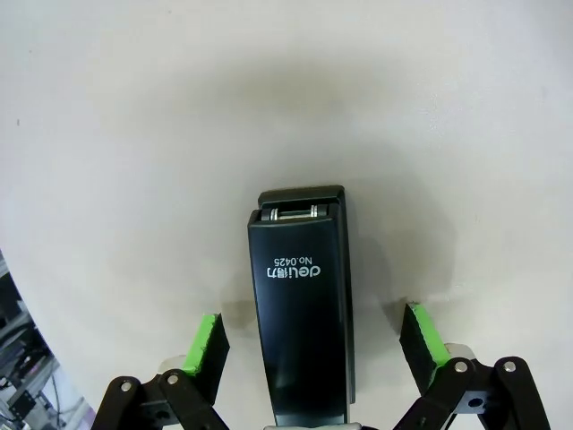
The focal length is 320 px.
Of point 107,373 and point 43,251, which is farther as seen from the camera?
point 107,373

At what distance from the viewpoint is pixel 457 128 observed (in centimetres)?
10.6

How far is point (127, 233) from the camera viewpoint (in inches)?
5.65

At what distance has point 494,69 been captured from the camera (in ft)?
0.311

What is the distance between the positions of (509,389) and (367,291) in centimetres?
7.5

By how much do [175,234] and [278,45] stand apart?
0.299 feet

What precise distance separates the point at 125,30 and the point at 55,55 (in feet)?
0.155

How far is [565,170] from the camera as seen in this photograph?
10.3 cm

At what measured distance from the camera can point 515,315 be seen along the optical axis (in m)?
0.133

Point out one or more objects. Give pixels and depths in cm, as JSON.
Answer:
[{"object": "black stapler", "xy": [302, 313], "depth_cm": 9.9}]

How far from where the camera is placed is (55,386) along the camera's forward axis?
124.1 cm

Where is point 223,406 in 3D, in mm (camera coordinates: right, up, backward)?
(-45, -113, -186)

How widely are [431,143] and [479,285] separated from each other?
6.9 cm

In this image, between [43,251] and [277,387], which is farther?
[43,251]

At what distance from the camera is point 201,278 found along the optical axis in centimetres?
14.7

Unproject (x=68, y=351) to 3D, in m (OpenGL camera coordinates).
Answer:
(-0.172, -0.092, -0.195)

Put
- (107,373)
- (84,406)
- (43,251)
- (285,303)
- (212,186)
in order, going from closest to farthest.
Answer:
(285,303), (212,186), (43,251), (107,373), (84,406)

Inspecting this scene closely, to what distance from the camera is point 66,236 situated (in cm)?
15.1
